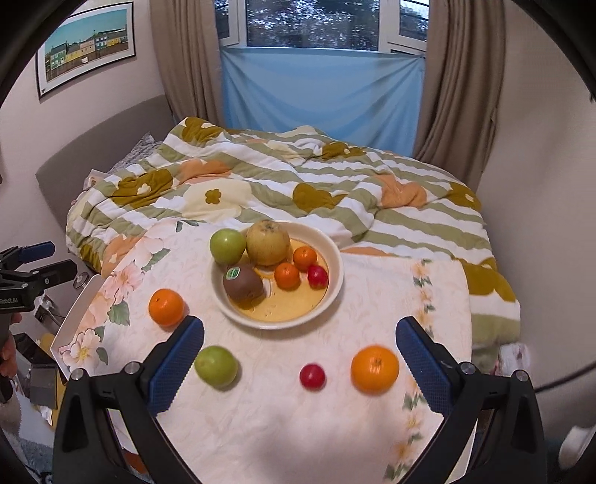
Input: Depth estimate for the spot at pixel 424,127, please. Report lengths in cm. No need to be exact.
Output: Roughly 104 cm from the viewpoint.
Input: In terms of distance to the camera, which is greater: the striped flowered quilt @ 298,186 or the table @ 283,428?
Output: The striped flowered quilt, by depth.
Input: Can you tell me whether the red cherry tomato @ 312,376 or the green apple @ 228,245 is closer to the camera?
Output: That would be the red cherry tomato.
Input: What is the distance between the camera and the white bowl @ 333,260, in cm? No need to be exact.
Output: About 35 cm.
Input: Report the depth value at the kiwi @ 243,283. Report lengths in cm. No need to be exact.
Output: Roughly 30 cm from the viewpoint.
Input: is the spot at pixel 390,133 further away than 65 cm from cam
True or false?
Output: True
